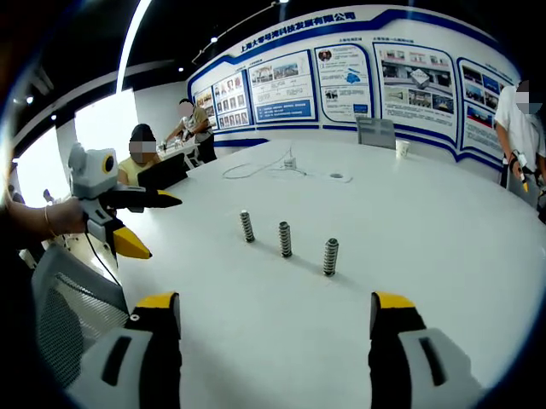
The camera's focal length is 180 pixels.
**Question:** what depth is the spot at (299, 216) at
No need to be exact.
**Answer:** It's 36 cm away.

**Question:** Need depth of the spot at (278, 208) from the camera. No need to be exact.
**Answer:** Close to 39 cm.

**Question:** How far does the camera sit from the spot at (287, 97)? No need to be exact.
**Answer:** 222 cm, roughly.

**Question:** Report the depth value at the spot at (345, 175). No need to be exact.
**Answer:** 53 cm.

